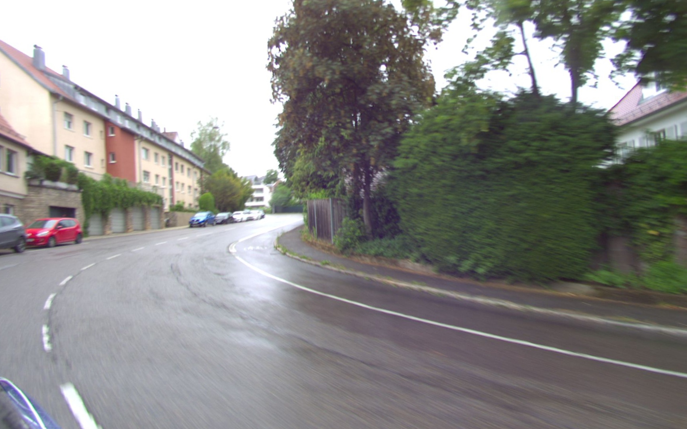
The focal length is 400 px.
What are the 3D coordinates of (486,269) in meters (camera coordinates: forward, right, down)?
(8.88, 3.21, 1.20)

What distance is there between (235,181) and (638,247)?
219ft

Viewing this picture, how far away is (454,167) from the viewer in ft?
30.1

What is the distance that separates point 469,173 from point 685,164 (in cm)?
381

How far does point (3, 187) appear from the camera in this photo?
2138 centimetres

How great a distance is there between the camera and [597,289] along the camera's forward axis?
24.4 ft

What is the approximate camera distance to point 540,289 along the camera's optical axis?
812 centimetres

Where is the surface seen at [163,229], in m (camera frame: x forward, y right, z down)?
(39.29, -17.83, 1.46)

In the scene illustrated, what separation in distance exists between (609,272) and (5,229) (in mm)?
21129

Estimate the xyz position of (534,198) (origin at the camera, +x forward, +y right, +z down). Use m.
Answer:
(7.94, 3.85, -0.31)

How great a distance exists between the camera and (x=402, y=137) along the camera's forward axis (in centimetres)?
1104

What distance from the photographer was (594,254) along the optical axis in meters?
7.84

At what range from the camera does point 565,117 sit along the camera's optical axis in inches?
303

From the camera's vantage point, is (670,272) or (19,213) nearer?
(670,272)

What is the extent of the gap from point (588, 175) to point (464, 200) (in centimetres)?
251

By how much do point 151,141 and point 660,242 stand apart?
54091 mm

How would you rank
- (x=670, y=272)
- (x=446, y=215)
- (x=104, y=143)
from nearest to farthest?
(x=670, y=272)
(x=446, y=215)
(x=104, y=143)

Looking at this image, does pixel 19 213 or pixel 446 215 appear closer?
pixel 446 215

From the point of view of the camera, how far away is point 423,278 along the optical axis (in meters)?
9.87

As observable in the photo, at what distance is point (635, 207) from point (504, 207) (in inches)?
96.9

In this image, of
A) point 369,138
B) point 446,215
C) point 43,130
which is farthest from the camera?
point 43,130

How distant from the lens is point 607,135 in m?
7.40

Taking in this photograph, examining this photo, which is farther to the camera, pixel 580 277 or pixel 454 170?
pixel 454 170
